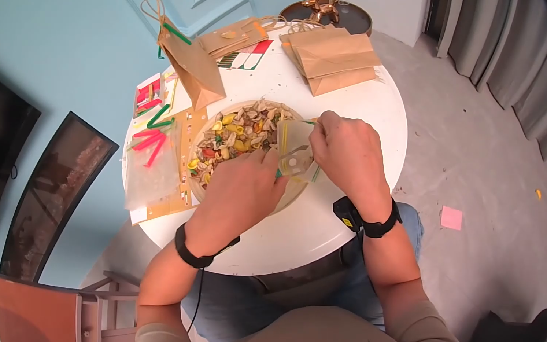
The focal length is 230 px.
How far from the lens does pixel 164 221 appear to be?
20.12 inches

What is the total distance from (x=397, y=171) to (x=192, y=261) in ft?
1.502

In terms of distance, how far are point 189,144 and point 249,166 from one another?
0.365 m

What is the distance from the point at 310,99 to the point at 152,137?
0.474 m

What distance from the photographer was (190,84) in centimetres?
56.7

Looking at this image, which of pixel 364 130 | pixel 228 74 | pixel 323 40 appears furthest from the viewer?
pixel 228 74

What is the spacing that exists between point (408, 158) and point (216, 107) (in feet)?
3.366

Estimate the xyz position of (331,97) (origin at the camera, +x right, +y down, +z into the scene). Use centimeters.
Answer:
(15.8, -19.6, 56.7)

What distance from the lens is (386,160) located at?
479 mm

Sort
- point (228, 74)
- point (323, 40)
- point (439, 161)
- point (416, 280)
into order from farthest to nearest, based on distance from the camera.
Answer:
1. point (439, 161)
2. point (228, 74)
3. point (323, 40)
4. point (416, 280)

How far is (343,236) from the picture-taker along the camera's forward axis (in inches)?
17.02

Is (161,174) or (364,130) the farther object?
(161,174)

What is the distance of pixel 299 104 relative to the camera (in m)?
0.576

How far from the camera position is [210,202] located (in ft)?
0.932

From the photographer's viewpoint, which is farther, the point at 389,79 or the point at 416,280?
the point at 389,79

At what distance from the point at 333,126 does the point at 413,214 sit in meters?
0.338

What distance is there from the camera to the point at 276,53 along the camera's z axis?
673 millimetres

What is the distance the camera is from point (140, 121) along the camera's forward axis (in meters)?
0.656

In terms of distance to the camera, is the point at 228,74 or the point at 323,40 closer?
the point at 323,40

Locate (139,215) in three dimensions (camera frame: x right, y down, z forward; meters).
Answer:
(-0.375, 0.124, 0.543)

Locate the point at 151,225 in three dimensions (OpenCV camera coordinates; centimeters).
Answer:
(-32.1, 14.5, 51.9)

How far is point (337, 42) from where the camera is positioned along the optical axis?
515mm

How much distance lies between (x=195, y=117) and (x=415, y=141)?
3.801 feet
